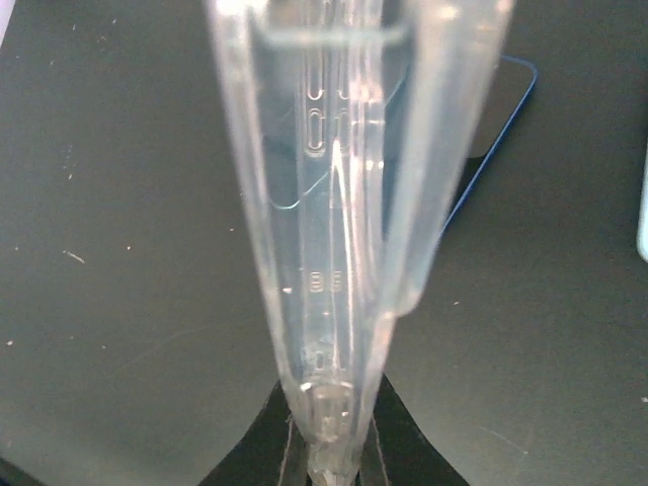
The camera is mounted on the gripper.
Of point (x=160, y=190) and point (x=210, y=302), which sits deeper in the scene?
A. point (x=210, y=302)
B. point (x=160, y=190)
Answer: B. point (x=160, y=190)
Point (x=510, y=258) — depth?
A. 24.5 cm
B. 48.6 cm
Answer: A. 24.5 cm
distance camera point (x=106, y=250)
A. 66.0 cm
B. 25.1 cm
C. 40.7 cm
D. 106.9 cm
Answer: C. 40.7 cm
